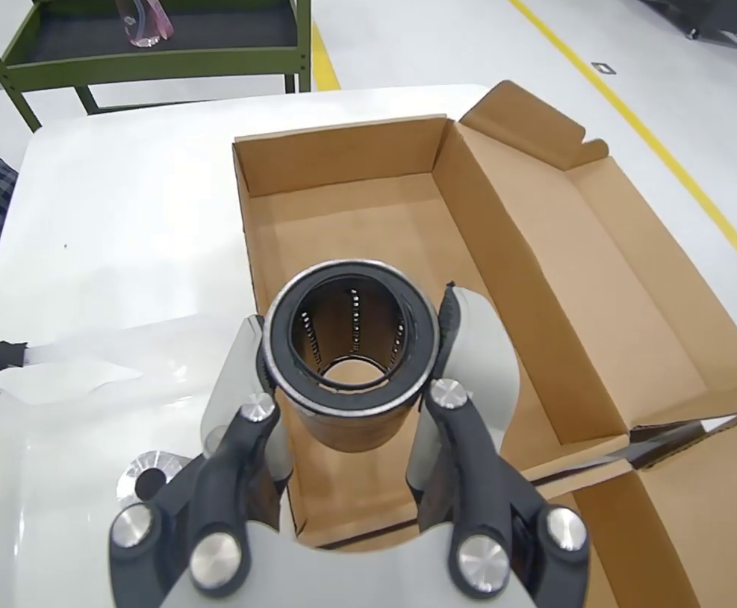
- Along the viewing direction, how far away is the spot at pixel 38,340?
- around 28.1 centimeters
- Where along the depth axis is the spot at pixel 511,28, counting from the camera?
- around 185.3 centimeters
- what depth is the spot at pixel 185,211 at
- around 35.7 centimeters
- Is the spot at pixel 337,413 nearer the camera than the spot at pixel 64,84, or is it the reverse?
- the spot at pixel 337,413
- Where along the depth axis is the spot at pixel 23,415, counting from the camera?
- around 24.7 centimeters
- I want to know how far the spot at pixel 34,250 is from the camera.
- around 32.2 centimeters
- I'm wondering how far the spot at pixel 38,340 is from the spot at pixel 23,415.
- around 6.5 centimeters
